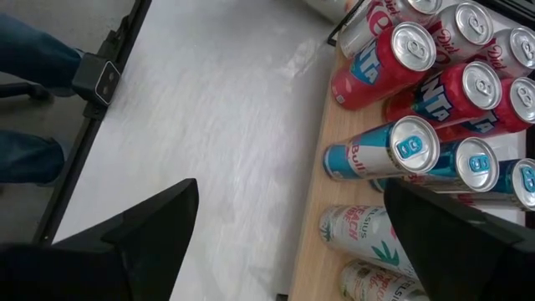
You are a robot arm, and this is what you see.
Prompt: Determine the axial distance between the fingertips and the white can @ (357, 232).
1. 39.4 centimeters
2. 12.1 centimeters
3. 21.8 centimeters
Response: 2. 12.1 centimeters

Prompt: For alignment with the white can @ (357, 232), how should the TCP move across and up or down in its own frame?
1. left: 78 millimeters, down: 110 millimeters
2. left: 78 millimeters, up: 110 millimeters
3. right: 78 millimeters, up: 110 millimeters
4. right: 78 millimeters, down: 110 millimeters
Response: 4. right: 78 millimeters, down: 110 millimeters

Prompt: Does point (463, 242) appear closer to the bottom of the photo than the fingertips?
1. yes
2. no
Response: 1. yes

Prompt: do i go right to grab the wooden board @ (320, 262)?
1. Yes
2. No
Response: 1. Yes

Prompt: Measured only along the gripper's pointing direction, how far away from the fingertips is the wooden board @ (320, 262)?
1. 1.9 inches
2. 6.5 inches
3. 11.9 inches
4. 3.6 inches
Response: 2. 6.5 inches

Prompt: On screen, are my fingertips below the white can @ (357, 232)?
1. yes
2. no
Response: 2. no

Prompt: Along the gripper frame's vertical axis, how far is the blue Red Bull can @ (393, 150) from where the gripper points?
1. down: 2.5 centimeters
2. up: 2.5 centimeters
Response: 1. down: 2.5 centimeters

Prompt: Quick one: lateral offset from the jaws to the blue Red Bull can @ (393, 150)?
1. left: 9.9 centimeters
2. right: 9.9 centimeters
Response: 2. right: 9.9 centimeters

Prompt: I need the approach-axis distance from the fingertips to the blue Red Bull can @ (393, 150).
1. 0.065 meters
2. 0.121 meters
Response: 2. 0.121 meters

